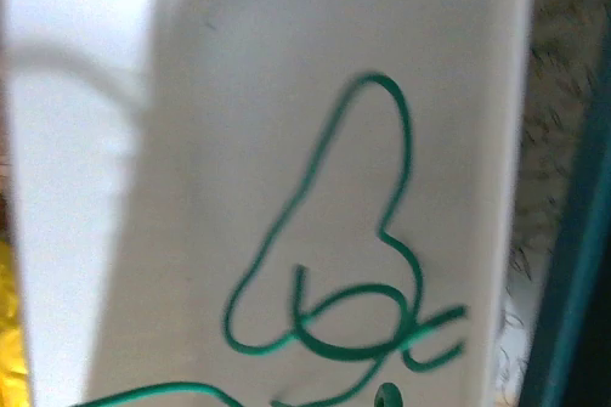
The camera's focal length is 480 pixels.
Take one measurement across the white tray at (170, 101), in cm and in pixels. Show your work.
True size ≈ 16.1 cm
Opposite edges: (15, 216), (509, 216)
Apparent size = 509 - 15 = 494 px
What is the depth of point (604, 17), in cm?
12.8
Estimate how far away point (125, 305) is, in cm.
19.0
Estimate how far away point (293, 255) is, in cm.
18.5
